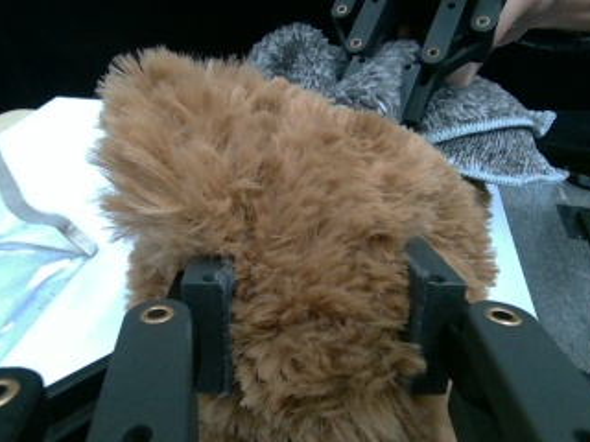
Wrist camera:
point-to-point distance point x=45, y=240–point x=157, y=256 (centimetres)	24.3
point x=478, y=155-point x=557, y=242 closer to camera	point x=478, y=155
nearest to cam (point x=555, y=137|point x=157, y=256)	point x=157, y=256
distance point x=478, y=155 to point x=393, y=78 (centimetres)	5.7
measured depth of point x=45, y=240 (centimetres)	28.2
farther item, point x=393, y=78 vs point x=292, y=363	point x=393, y=78
